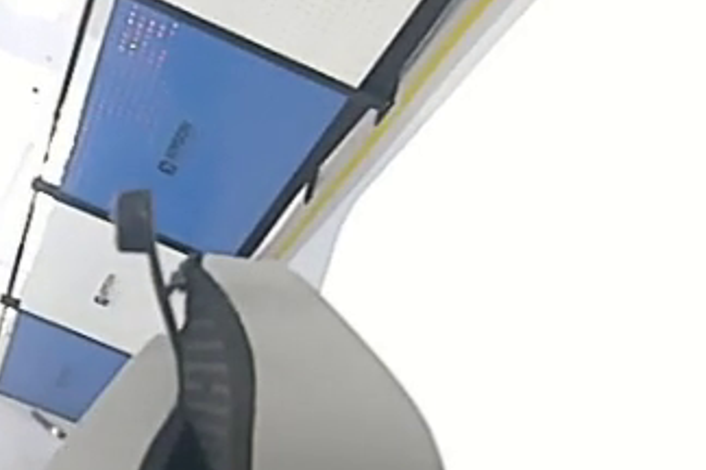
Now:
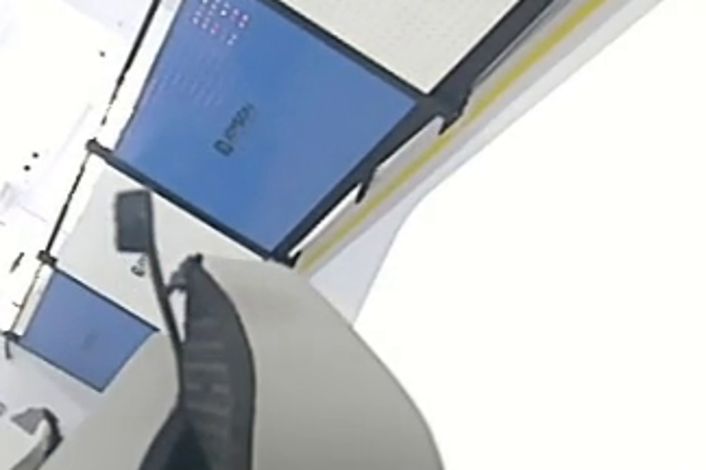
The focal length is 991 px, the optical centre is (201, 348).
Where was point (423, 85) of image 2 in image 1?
[352, 81]
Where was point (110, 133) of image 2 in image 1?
[53, 169]
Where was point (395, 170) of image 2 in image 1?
[338, 167]
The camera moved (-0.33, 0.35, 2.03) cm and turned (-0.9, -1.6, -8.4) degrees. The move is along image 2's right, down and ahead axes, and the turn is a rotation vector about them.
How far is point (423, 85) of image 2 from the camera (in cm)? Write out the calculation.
In image 1: (352, 81)
Lens distortion: small
Corrected for the turn = (352, 81) rotated by (0.9, 1.6, 8.4) degrees = (420, 90)
Parallax in y = 90 - 85 = 5 px, too small to triangulate
Depth ~ 310.4 cm
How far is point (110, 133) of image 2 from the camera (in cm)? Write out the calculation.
In image 1: (53, 169)
Lens distortion: small
Corrected for the turn = (53, 169) rotated by (0.9, 1.6, 8.4) degrees = (109, 136)
Parallax in y = 136 - 133 = 3 px, too small to triangulate
Depth ~ 393.0 cm
